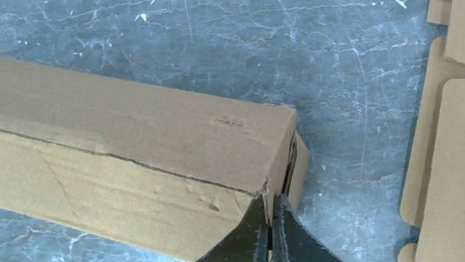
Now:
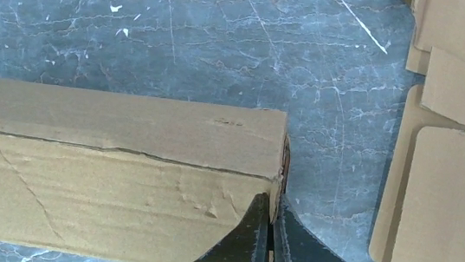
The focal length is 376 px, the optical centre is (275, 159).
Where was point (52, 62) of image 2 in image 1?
[79, 54]
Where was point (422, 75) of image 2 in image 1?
[445, 26]
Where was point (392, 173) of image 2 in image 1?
[419, 130]
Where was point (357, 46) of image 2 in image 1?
[374, 4]
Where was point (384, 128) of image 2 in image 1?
[409, 86]
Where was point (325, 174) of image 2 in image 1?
[349, 138]
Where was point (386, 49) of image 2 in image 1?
[405, 3]
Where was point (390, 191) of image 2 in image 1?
[419, 149]
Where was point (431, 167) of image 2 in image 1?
[461, 120]
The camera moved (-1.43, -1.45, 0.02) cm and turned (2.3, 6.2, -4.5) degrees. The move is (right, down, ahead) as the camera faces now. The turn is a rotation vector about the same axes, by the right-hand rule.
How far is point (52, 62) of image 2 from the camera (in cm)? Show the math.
Match in image 1: (79, 54)
Lens distortion: small
Without the rotation = (79, 54) rotated by (-2.3, -6.2, 4.5) degrees = (36, 46)
Parallax in x = 36 - 52 = -16 px
Pixels from centre = 36 - 275 = -239 px
Depth = (focal length · move right - pixels from centre · move ahead) / parallax = (376 · (-1.43) - (-239) · 0.02) / (-16) = (-537.68 - (-4.78)) / (-16) = -532.9 / (-16) = 33.3 cm
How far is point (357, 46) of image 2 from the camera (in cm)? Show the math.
Match in image 1: (374, 4)
Lens distortion: small
Without the rotation = (374, 4) rotated by (-2.3, -6.2, 4.5) degrees = (341, 31)
Parallax in x = 341 - 357 = -16 px
Pixels from centre = 341 - 275 = 66 px
Depth = (focal length · move right - pixels from centre · move ahead) / parallax = (376 · (-1.43) - 66 · 0.02) / (-16) = (-537.68 - 1.32) / (-16) = -539 / (-16) = 33.7 cm
